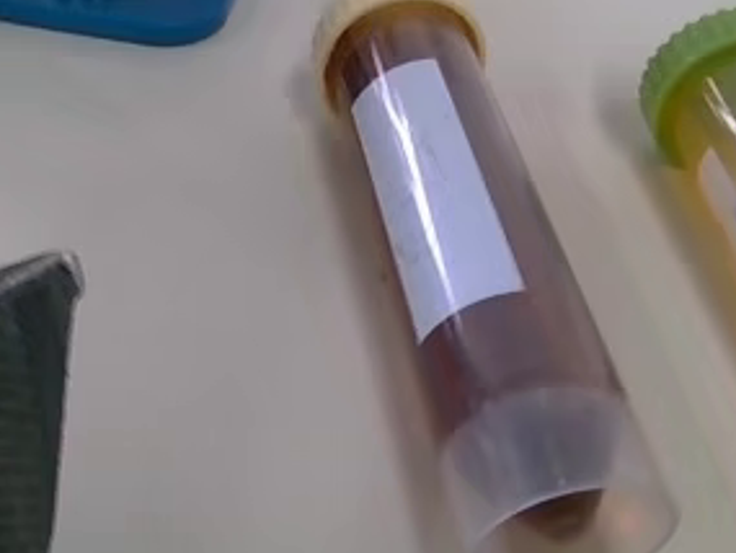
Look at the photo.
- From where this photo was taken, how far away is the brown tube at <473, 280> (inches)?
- 5.9 inches or so.
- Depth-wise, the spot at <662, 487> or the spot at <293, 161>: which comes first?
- The spot at <662, 487> is the nearer one.
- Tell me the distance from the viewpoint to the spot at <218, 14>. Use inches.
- Its depth is about 8.5 inches.
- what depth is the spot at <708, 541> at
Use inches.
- Close to 5.8 inches.
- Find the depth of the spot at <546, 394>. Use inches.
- It's roughly 5.5 inches from the lens.
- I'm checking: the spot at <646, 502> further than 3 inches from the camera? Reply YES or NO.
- YES
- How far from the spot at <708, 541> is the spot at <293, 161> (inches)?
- ~3.8 inches
